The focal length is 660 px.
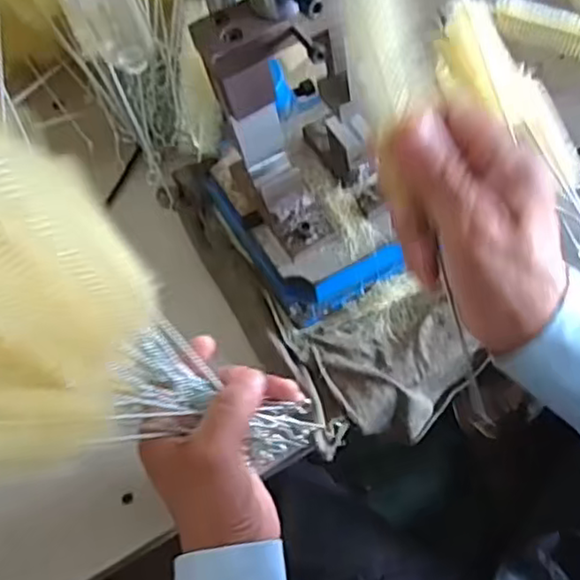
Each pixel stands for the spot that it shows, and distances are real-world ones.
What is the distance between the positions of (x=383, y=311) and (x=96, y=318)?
0.220 meters

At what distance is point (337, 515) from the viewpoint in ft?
2.140

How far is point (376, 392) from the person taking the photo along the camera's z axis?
19.07 inches

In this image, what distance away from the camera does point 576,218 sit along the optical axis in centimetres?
51.9

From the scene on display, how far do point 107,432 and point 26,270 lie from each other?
0.096 m

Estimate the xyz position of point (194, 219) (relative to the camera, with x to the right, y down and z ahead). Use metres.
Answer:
(-0.070, -0.054, 0.578)

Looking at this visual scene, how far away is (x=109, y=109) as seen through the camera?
2.017 feet

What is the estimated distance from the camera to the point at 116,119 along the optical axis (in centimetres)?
61.7

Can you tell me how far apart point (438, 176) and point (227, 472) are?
20.9 cm

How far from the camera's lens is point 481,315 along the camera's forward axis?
305 mm

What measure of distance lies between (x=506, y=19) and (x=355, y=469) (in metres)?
0.727

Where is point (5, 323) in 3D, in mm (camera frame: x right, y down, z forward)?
(-131, 19, 355)

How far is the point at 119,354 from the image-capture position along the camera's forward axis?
38.8 centimetres

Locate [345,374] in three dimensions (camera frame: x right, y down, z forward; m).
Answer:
(0.044, 0.064, 0.491)

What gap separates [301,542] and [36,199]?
1.278ft

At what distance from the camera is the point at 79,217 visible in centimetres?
43.1

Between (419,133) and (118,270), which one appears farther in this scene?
(118,270)

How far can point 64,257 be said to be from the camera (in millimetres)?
361

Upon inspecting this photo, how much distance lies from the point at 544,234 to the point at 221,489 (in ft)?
0.760
